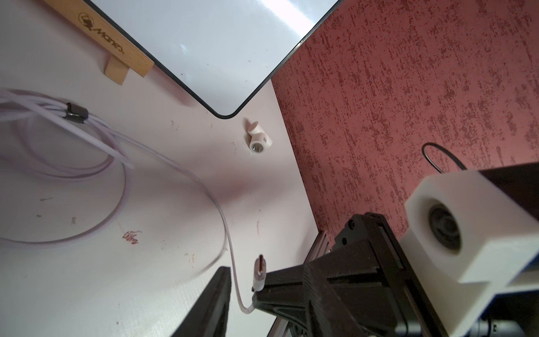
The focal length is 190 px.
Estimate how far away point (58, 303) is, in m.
0.15
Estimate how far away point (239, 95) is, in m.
0.29
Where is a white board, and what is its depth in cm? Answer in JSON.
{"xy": [218, 44], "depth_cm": 23.9}
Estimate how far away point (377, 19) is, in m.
0.60
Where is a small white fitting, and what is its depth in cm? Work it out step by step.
Pixel: (258, 140)
Endpoints: (247, 126), (264, 150)
Span in pixels = sqrt((264 - 247)^2 + (150 - 126)^2) = 29 px
Physical span ≈ 7.1 cm
Depth = focal length * physical span / span in pixels = 190 * 7.1 / 29 = 46.5 cm
